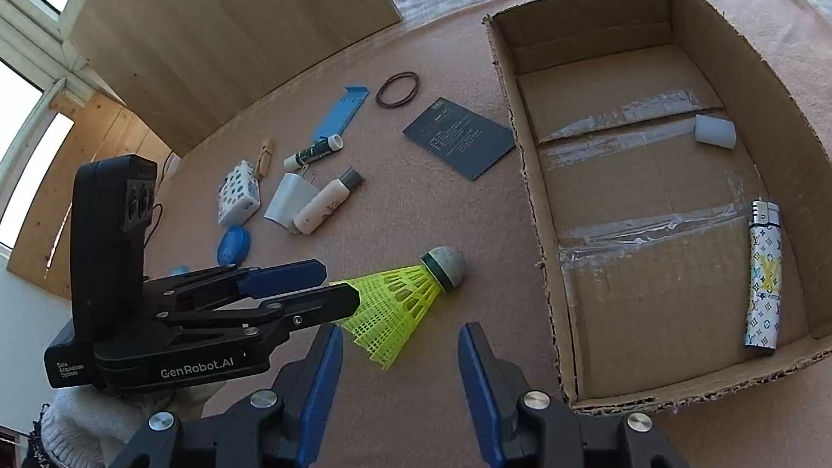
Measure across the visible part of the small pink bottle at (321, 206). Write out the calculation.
Real size ≈ 7.1 cm
Opposite edges: (298, 229), (356, 172)
Apparent size = sqrt((356 - 298)^2 + (229 - 172)^2) = 81 px
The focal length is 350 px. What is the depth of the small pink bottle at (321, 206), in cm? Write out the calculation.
Depth = focal length * real size / apparent size = 350 * 7.1 / 81 = 30.7 cm
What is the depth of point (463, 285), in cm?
22.1
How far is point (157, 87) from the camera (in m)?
0.511
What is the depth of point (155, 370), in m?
0.114
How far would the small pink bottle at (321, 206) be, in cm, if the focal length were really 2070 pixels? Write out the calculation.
Depth = focal length * real size / apparent size = 2070 * 7.1 / 81 = 181.4 cm
